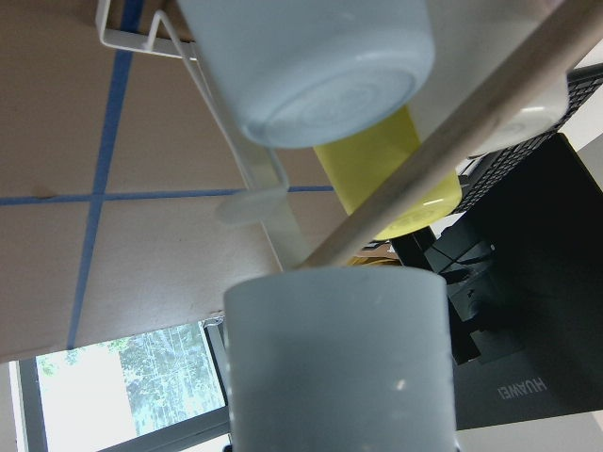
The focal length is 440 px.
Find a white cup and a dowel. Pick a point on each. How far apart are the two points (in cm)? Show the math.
White cup: at (340, 362), depth ~ 9.4 cm
Dowel: at (570, 32), depth ~ 10.5 cm
Offset across the image ~ 9.5 cm
Depth offset = 10.5 - 9.4 = 1.1 cm
Distance = sqrt(offset across the image**2 + depth offset**2) = sqrt(9.5**2 + 1.1**2) = 9.6 cm
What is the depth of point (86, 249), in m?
0.433
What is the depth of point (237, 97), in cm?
10.8
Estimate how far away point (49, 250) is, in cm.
41.2
